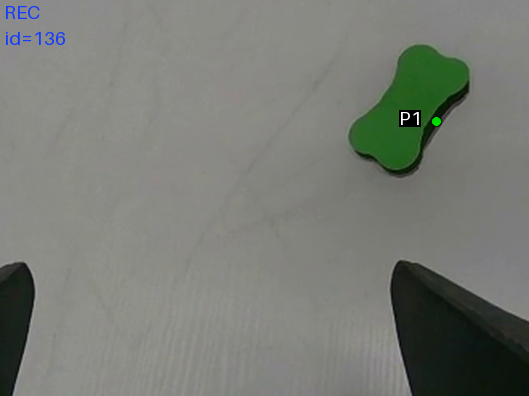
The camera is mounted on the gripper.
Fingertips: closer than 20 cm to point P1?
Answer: no
